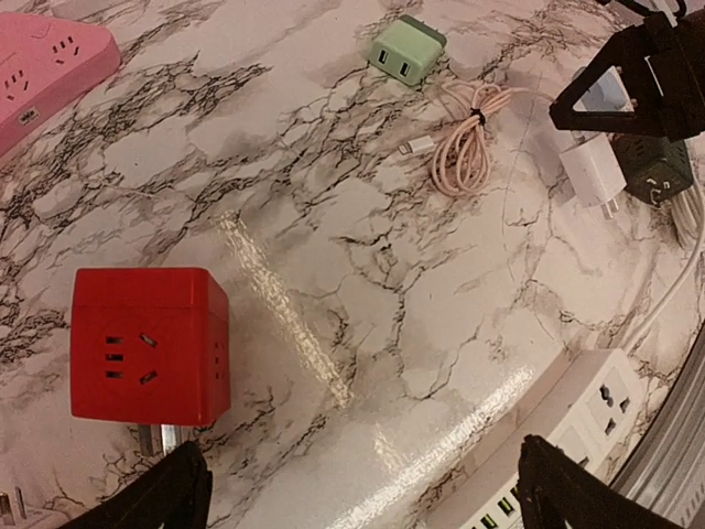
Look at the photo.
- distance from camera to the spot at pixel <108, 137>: 19.3cm
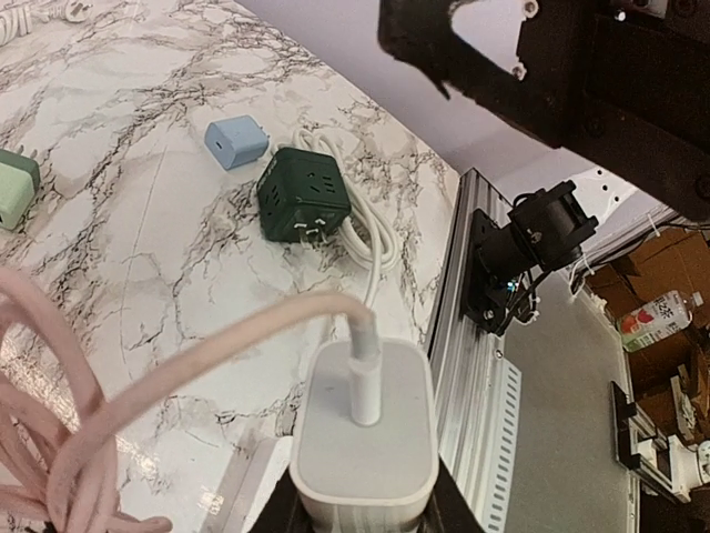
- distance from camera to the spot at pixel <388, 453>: 6.2cm
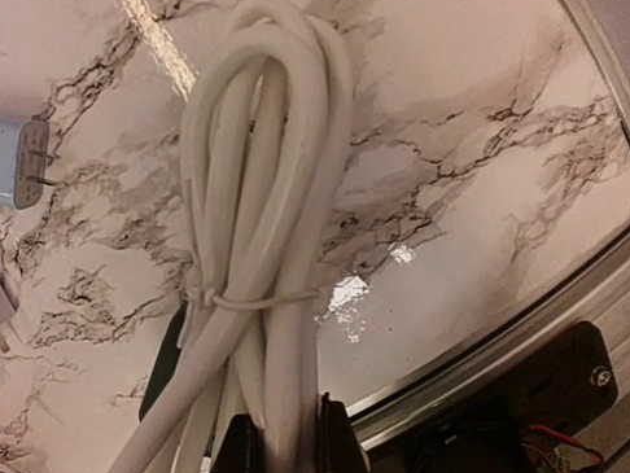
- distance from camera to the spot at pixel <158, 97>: 18.5cm
